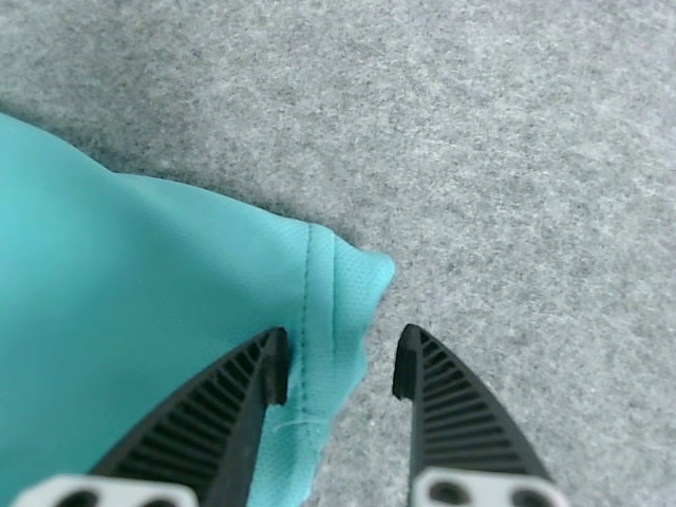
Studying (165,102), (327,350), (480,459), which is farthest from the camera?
(165,102)

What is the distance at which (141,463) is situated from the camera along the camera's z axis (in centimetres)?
8.1

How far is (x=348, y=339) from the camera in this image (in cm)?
13.2

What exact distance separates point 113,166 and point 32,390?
7.1 cm

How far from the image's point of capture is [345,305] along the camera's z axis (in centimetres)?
13.4

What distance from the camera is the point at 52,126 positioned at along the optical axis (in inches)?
6.19

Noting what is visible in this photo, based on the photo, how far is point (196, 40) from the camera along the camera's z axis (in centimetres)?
16.9

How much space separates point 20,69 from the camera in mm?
161

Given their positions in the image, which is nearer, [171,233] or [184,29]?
[171,233]

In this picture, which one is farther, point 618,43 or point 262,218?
point 618,43

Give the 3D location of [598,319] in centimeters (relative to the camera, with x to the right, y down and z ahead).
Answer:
(8.5, 2.3, 15.3)

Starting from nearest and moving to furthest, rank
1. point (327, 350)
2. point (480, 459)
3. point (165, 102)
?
point (480, 459) < point (327, 350) < point (165, 102)

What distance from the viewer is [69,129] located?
15.7cm

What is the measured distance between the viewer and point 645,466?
0.466 feet

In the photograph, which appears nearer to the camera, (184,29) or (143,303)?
(143,303)

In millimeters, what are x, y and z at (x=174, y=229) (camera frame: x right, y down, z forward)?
(-44, -5, 136)

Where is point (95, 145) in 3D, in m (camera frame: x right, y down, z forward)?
(-0.076, -0.033, 0.157)

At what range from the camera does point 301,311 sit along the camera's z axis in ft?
0.437

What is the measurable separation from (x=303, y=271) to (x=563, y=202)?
3.66 inches

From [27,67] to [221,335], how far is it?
11.5cm

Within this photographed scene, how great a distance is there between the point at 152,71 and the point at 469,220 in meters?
0.119

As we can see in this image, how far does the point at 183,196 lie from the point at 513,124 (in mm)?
115
